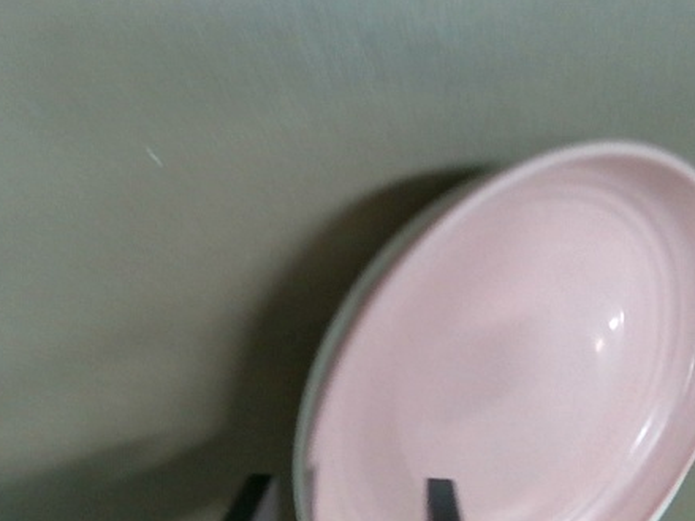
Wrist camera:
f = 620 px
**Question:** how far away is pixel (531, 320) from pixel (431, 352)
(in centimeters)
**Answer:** Approx. 4.4 cm.

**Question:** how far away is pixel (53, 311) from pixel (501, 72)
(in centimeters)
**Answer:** Approx. 16.0 cm.

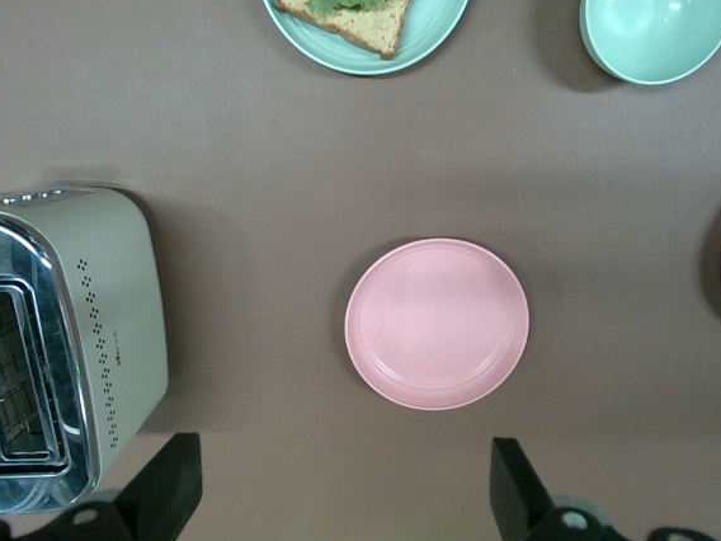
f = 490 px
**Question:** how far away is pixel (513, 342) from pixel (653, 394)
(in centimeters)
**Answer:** Approx. 19.6 cm.

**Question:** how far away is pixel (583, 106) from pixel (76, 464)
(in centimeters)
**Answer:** Approx. 56.2 cm.

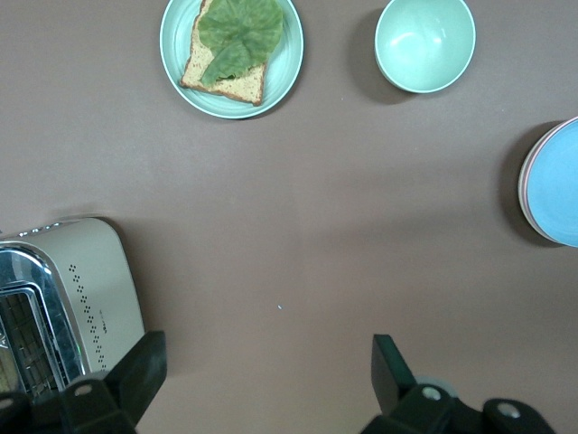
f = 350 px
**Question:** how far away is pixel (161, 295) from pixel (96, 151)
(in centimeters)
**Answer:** Approx. 24.2 cm.

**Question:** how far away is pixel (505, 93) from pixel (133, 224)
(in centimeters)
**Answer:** Approx. 60.4 cm.

